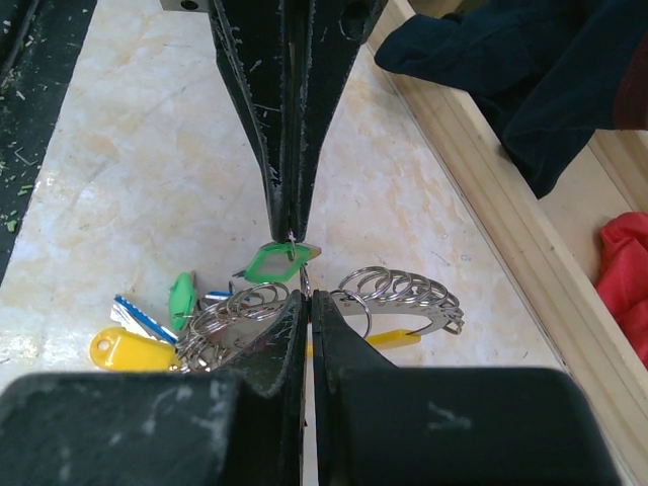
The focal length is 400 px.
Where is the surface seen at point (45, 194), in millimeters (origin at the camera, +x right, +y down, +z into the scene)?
(-164, -30, 231)

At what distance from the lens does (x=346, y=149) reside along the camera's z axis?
32.6cm

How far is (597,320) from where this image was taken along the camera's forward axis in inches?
11.39

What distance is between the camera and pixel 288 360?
8.3 centimetres

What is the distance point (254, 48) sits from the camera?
10.2 centimetres

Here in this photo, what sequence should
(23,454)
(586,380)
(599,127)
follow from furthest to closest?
(586,380)
(599,127)
(23,454)

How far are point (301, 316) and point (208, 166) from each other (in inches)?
7.50

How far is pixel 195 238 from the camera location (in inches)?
10.03

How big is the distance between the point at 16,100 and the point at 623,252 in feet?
1.634

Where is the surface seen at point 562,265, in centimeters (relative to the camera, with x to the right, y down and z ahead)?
(18.0, 1.5, 29.6)

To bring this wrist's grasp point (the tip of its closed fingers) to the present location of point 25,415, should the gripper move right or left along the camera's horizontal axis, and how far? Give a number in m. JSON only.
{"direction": "left", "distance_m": 0.020}

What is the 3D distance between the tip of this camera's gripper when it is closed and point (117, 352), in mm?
131

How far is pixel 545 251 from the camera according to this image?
11.97 inches

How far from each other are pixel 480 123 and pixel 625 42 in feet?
0.370

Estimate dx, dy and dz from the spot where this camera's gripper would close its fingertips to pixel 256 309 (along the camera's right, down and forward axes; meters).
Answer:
(-0.024, 0.006, 0.014)

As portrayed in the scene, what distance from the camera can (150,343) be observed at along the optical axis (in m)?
0.218

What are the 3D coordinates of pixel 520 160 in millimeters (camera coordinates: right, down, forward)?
(152, -66, 305)

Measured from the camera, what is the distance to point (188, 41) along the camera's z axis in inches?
12.14

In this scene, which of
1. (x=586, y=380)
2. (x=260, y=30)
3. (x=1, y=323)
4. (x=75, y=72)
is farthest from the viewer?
(x=586, y=380)

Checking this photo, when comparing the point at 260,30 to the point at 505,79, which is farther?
the point at 505,79

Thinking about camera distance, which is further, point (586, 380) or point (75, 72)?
point (586, 380)

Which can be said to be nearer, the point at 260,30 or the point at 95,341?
the point at 260,30

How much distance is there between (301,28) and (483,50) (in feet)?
0.896

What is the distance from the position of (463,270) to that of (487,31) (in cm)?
19.7

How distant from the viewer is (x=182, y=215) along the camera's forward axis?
0.843 ft

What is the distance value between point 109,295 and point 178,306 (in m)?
0.041

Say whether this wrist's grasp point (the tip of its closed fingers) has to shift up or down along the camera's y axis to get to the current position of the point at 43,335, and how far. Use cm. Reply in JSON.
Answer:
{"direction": "down", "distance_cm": 2.7}
